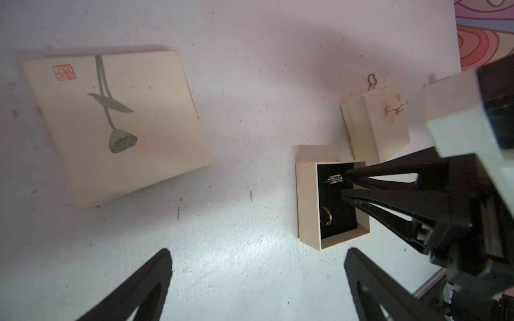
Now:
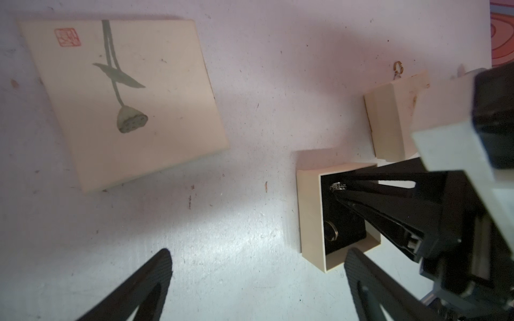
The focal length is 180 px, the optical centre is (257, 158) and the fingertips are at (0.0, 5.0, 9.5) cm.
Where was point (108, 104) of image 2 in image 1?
[101, 128]
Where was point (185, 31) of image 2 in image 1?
[170, 60]
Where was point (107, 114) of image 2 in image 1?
[100, 137]
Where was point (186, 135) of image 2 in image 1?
[172, 152]
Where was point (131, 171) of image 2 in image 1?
[122, 187]
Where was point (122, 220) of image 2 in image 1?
[114, 232]
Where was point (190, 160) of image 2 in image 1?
[177, 174]
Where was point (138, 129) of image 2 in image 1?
[128, 149]
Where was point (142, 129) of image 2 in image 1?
[131, 148]
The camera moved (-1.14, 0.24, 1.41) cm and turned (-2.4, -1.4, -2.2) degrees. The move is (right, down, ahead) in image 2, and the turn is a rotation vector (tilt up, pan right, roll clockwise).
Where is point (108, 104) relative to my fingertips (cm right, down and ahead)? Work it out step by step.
Match in image 1: (101, 128)
Lens distortion: small
Corrected for the turn = (101, 128) rotated by (2.4, 1.4, 2.2) degrees = (109, 115)
Shift in y = 115 − 104 = 11 px
Pixels from centre = 115 − 158 = -43 px
Depth = (focal length × move down − pixels from centre × move ahead) ÷ shift = (180 × 0.24 − (-43) × 1.41) ÷ 11 = (43.2 − (-60.63)) ÷ 11 = 103.83 ÷ 11 = 9.4 cm
Right of the camera = (x − centre x) × depth ÷ focal length = (108 − 257) × 9.4 ÷ 180 = -7.8 cm
Down from the camera = (y − centre y) × depth ÷ focal length = (104 − 158) × 9.4 ÷ 180 = -2.8 cm
Offset = (right, down, depth) − fingertips = (-7.8, -2.8, 9.4) − (0.0, 5.0, 9.5) = (-7.8, -7.8, -0.1) cm
Is that point where the fingertips would close? no
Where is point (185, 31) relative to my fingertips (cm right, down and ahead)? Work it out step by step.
Match in image 1: (170, 60)
Lens distortion: small
Corrected for the turn = (170, 60) rotated by (2.4, 1.4, 2.2) degrees = (177, 48)
Shift in y = 48 − 31 = 17 px
Pixels from centre = 48 − 158 = -110 px
Depth = (focal length × move down − pixels from centre × move ahead) ÷ shift = (180 × 0.24 − (-110) × 1.41) ÷ 17 = (43.2 − (-155.1)) ÷ 17 = 198.3 ÷ 17 = 11.7 cm
Right of the camera ≈ -4.7 cm
Down from the camera ≈ -7.8 cm
Offset = (right, down, depth) − fingertips = (-4.7, -7.8, 11.7) − (0.0, 5.0, 9.5) = (-4.7, -12.8, 2.2) cm
Is that point where the fingertips would close? no
